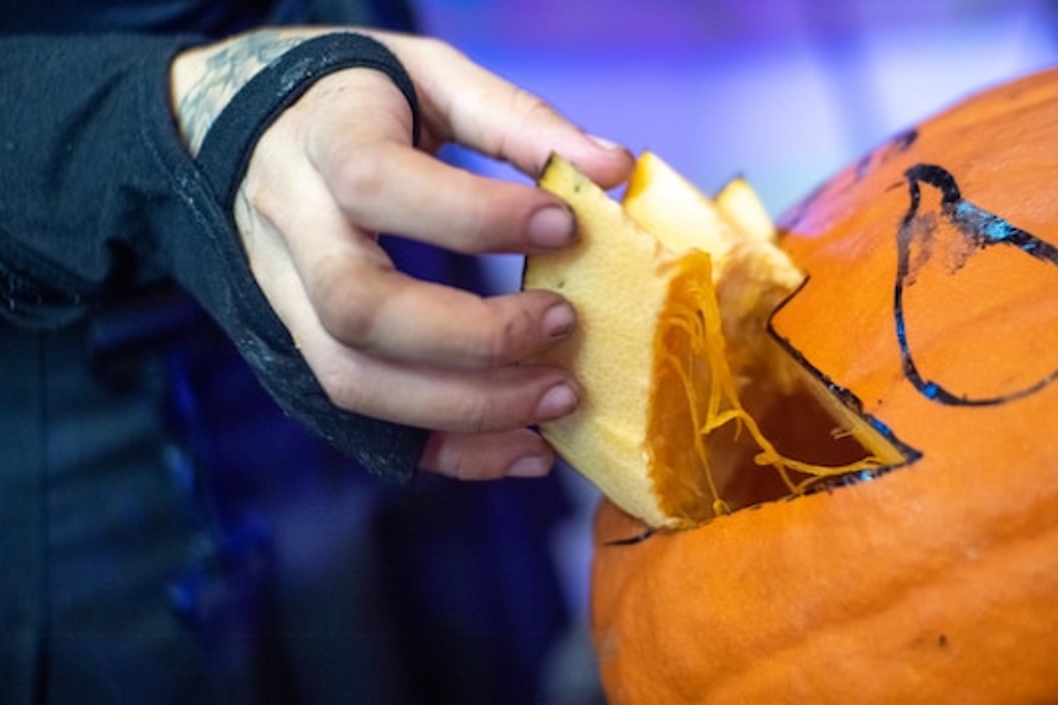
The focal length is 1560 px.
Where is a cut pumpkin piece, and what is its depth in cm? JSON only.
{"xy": [684, 357], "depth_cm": 38.7}
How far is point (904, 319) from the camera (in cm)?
37.2
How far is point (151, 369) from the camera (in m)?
0.532
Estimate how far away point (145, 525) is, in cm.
52.5
